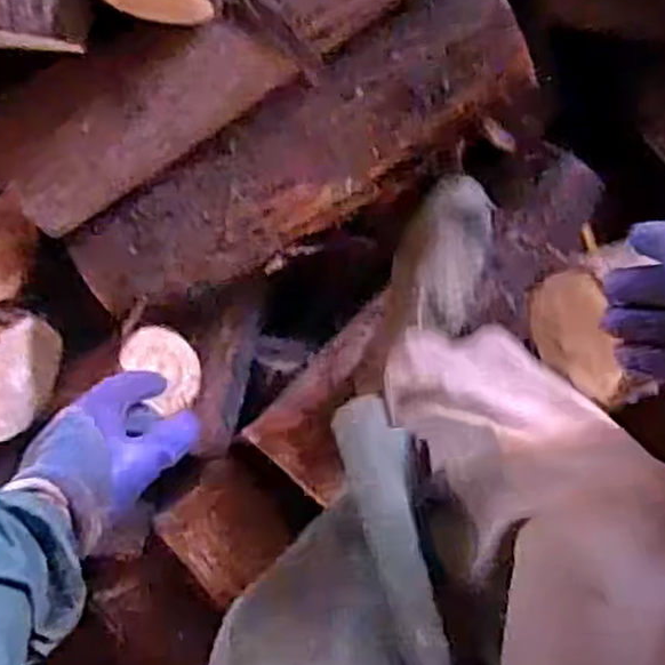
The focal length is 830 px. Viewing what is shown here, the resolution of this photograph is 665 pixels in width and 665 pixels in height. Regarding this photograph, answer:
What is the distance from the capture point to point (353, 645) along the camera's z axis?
508mm

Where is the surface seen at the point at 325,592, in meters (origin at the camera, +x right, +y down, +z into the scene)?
(-0.005, 0.171, 0.547)

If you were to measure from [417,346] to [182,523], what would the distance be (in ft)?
1.37

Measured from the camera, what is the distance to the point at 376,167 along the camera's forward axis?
0.85 m

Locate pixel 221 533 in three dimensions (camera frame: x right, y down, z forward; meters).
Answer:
(-0.136, 0.245, 1.019)

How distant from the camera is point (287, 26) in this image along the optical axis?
791mm

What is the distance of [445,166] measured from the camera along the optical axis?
864 millimetres

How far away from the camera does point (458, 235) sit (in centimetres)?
79.5

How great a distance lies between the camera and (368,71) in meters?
0.82

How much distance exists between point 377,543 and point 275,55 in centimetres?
49.3

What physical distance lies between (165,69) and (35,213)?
0.19 m

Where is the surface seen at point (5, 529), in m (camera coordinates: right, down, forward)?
(-0.170, 0.103, 0.437)

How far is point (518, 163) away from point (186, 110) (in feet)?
1.30

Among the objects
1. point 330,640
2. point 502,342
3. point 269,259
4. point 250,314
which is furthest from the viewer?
point 250,314

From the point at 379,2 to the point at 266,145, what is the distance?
0.573 feet

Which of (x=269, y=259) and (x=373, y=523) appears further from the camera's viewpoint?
(x=269, y=259)

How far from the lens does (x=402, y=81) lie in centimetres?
82.2

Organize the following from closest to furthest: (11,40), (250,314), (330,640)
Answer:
1. (330,640)
2. (11,40)
3. (250,314)

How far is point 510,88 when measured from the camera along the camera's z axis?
82.7 cm

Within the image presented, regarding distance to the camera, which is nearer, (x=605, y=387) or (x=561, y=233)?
(x=605, y=387)

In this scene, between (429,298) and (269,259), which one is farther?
(269,259)

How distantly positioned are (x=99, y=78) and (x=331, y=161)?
23.6 cm

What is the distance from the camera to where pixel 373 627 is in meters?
0.51
